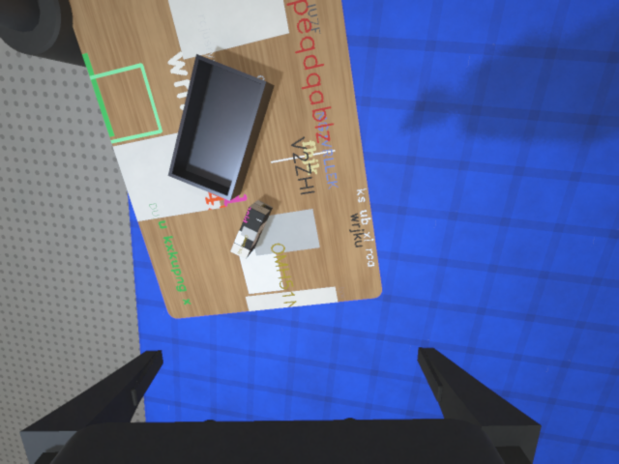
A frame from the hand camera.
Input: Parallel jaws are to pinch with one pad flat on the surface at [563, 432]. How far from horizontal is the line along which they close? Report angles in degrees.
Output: 90°
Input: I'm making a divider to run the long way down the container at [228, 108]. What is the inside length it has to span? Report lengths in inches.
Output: 5 inches
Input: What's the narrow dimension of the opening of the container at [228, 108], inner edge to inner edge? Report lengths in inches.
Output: 3 inches
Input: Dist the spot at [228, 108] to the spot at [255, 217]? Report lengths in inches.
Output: 5 inches
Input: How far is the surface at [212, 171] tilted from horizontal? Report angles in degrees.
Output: 0°
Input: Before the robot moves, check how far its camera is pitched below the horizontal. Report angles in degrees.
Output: 71°
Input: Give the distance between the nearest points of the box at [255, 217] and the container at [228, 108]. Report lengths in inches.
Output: 1 inch
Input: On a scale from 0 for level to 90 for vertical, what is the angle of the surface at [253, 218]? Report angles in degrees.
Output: 0°
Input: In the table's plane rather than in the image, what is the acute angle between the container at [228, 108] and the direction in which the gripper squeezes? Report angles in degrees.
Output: 69°
